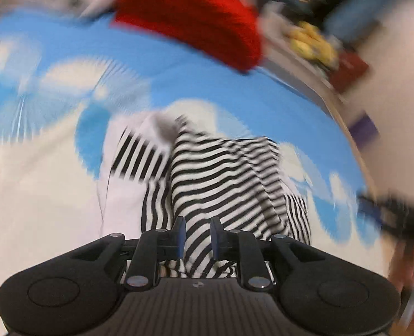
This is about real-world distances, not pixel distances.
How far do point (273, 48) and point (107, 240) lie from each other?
1317mm

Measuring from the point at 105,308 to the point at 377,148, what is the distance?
1748mm

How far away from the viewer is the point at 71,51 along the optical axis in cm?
35.5

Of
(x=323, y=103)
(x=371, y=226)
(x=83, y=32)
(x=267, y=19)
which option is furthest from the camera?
(x=323, y=103)

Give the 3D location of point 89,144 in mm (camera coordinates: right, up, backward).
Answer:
(-180, 37, -277)

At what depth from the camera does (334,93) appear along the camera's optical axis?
4.162 feet

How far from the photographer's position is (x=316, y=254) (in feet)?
0.242

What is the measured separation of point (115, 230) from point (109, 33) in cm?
55.3

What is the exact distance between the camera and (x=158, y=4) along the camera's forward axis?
484 millimetres

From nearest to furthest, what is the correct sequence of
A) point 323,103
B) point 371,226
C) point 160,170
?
point 160,170 < point 371,226 < point 323,103

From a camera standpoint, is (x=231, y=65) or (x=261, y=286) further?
(x=231, y=65)

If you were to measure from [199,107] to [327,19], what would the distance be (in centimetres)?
193.5

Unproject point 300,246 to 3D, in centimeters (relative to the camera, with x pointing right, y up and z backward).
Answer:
(4.3, -3.6, -8.3)

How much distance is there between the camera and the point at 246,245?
88mm

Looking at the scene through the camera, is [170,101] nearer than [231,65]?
Yes

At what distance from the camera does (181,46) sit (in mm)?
598

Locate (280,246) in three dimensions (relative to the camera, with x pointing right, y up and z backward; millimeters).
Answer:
(33, -35, -84)

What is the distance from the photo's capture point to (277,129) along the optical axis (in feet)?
1.963

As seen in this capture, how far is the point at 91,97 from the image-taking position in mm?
321

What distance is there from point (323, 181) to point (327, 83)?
3.346 ft

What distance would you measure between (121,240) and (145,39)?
627mm

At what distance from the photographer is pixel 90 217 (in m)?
0.230

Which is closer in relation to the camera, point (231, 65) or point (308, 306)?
point (308, 306)
